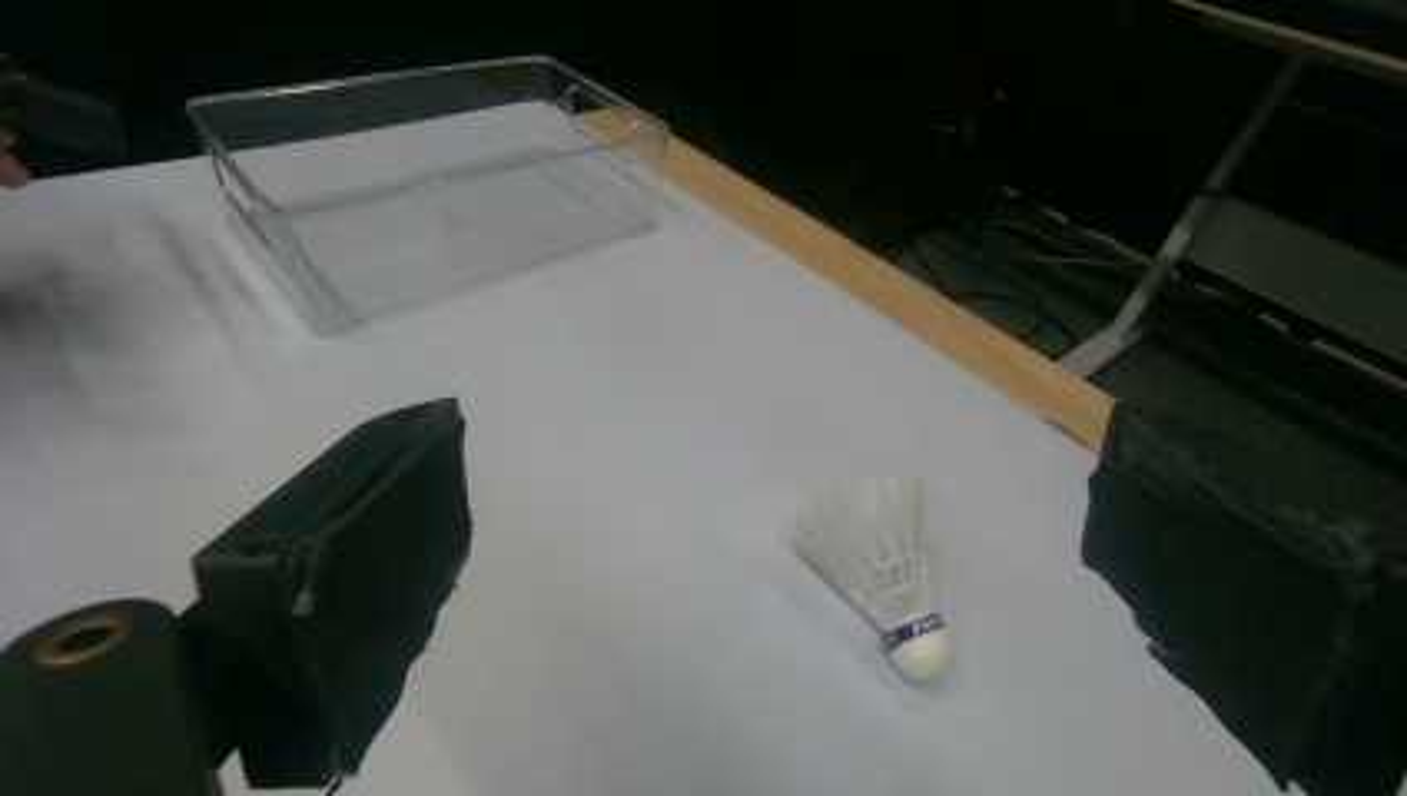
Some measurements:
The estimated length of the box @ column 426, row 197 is 10.4 inches.
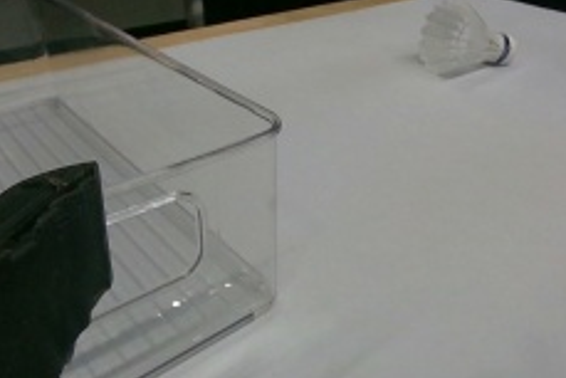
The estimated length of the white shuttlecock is 3.0 inches.
